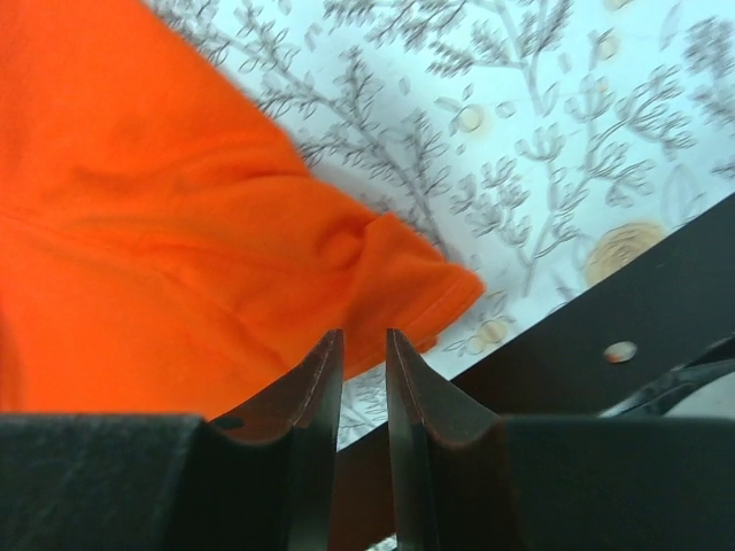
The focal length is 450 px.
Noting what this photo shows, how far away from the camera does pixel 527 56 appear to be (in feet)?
0.54

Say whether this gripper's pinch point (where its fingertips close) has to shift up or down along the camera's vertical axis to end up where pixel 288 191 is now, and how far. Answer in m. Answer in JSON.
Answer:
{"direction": "up", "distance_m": 0.051}

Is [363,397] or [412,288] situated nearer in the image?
[412,288]

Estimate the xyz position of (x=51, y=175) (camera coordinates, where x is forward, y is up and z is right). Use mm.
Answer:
(167, 39, -118)

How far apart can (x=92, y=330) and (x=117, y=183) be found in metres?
0.07

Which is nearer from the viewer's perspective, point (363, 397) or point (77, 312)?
point (77, 312)

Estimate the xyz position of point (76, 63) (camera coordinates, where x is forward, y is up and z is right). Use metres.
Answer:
(0.156, 0.076, -0.102)

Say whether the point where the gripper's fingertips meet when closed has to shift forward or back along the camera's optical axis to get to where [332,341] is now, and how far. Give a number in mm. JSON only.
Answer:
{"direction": "back", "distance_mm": 21}

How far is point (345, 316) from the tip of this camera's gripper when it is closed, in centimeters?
2.7

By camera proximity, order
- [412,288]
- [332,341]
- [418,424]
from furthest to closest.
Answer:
[412,288], [332,341], [418,424]

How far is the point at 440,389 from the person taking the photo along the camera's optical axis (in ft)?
0.30

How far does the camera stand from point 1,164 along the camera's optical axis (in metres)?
0.17

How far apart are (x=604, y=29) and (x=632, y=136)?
0.136 feet

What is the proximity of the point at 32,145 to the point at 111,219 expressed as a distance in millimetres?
39

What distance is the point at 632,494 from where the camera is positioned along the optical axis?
31 millimetres

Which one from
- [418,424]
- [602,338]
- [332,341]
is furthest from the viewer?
[602,338]

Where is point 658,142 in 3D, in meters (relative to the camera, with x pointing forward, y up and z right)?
(0.177, 0.055, 0.116)

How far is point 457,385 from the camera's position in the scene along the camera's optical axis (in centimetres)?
17.8

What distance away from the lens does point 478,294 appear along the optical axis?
0.18 meters

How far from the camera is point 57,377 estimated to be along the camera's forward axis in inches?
7.79

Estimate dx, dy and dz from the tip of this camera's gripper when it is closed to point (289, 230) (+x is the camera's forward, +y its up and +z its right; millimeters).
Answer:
(16, 38, -27)

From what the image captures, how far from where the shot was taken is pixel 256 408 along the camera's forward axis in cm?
8.2

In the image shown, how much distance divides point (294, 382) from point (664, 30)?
0.591 ft

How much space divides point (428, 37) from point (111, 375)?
0.622ft

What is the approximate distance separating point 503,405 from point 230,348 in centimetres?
11.1

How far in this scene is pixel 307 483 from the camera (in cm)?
6.0

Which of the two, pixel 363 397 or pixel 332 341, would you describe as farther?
pixel 363 397
